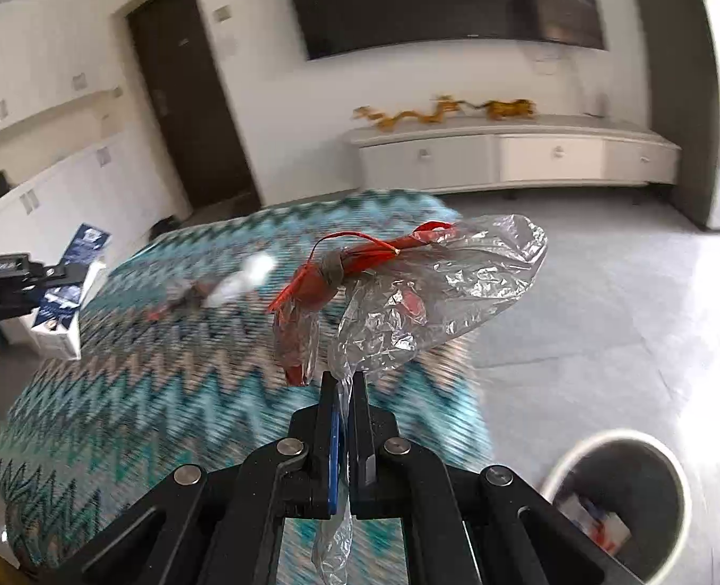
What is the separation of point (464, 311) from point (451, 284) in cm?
1.2

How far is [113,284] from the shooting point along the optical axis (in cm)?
48.6

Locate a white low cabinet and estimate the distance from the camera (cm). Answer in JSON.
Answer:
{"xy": [511, 155], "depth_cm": 122.8}

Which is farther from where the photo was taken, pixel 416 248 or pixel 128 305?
pixel 128 305

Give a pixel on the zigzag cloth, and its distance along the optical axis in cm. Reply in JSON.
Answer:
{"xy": [177, 388], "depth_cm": 25.9}

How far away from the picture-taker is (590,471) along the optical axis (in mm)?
403

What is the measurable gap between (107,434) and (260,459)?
279 mm

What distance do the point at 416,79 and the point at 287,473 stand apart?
1628 mm

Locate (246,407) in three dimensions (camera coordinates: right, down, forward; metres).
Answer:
(-0.086, 0.089, 0.231)

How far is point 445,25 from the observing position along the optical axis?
108.7 cm

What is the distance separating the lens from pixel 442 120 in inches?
51.44

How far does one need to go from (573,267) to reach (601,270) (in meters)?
0.12

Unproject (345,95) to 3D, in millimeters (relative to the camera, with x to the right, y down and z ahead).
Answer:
(-60, -941, 1362)

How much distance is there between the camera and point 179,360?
0.29 metres

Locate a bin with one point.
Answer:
[617,505]

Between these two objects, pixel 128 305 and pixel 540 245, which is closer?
pixel 540 245

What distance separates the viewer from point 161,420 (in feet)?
0.75

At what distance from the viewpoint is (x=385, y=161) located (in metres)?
1.31

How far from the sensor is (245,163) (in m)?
2.20

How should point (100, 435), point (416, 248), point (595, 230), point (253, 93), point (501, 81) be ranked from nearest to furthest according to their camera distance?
1. point (416, 248)
2. point (100, 435)
3. point (595, 230)
4. point (501, 81)
5. point (253, 93)
